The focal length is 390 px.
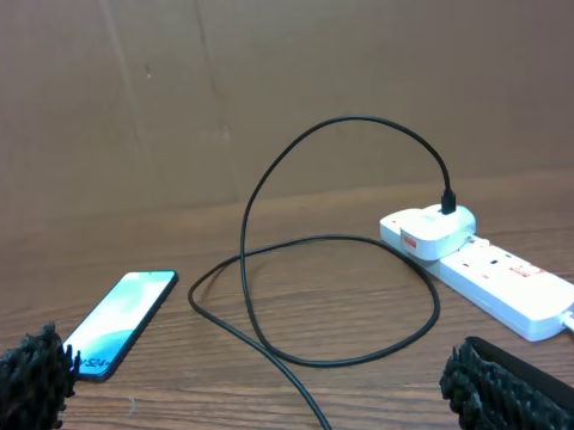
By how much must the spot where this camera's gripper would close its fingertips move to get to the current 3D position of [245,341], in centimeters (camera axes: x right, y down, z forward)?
(-3.1, 7.5, 24.0)

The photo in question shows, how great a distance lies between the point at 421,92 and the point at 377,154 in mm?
105

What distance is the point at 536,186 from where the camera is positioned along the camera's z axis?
0.528m

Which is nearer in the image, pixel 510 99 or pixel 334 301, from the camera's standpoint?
pixel 334 301

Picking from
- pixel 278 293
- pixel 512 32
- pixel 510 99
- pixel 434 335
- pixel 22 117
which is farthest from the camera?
pixel 22 117

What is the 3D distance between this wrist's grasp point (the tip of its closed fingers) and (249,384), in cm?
23.9

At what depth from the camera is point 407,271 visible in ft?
1.337

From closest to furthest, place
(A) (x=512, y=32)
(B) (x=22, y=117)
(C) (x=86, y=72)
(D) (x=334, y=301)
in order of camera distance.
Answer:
1. (D) (x=334, y=301)
2. (A) (x=512, y=32)
3. (C) (x=86, y=72)
4. (B) (x=22, y=117)

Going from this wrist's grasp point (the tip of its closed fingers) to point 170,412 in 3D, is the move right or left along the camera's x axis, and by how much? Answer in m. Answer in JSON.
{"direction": "left", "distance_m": 0.086}

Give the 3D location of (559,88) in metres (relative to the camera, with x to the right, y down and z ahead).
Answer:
(0.360, -0.167, 0.526)

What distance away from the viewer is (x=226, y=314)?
0.392 metres

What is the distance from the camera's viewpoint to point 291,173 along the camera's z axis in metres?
0.620

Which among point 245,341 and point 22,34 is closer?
point 245,341

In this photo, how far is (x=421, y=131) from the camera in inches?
22.44

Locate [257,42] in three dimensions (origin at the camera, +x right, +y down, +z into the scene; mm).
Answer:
(-42, -243, 542)

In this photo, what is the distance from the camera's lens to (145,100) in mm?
594

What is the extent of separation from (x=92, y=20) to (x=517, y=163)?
2.142ft

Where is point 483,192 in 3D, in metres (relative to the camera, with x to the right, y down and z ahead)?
(0.265, -0.030, 0.534)

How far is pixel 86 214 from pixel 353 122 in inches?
19.65

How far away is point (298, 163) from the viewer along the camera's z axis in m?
0.611

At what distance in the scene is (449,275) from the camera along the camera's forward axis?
0.372 metres

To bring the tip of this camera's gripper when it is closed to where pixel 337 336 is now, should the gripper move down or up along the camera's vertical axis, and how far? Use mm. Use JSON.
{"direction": "down", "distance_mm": 72}

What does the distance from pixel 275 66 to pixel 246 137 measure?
115 millimetres

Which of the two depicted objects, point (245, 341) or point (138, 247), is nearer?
point (245, 341)

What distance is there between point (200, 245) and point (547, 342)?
397 mm

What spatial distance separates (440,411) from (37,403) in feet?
0.861

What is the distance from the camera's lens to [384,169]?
0.600 m
